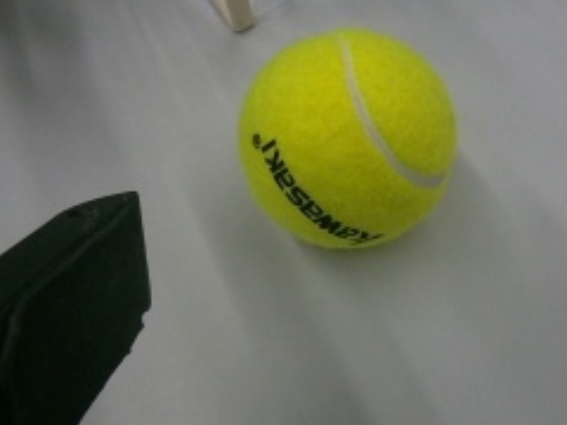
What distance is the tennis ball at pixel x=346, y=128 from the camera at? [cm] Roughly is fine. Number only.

13

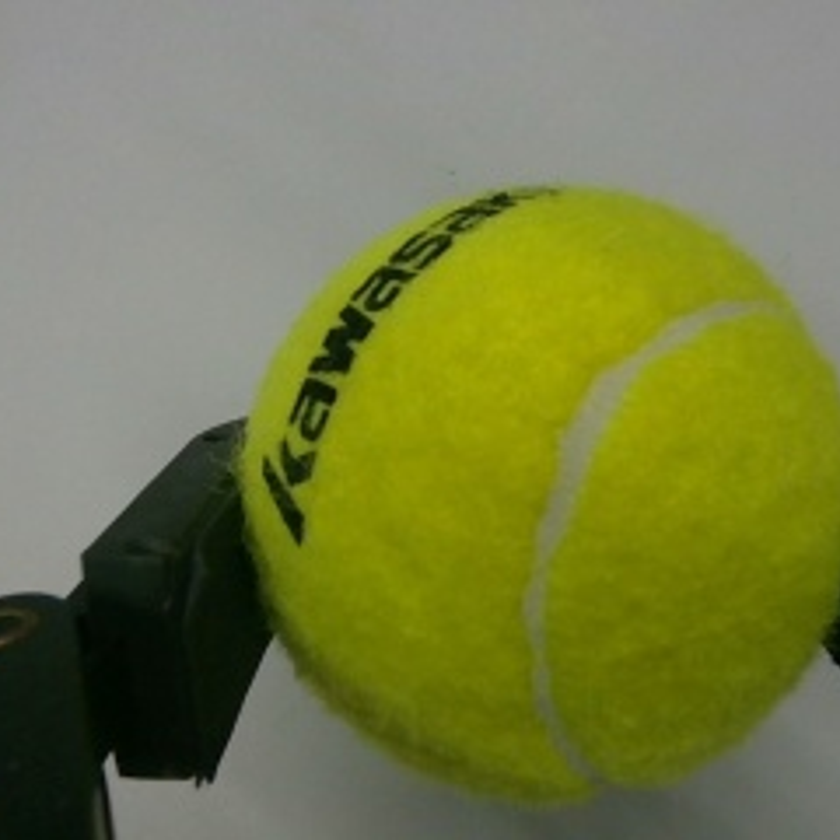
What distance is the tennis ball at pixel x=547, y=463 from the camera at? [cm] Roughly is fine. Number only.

6

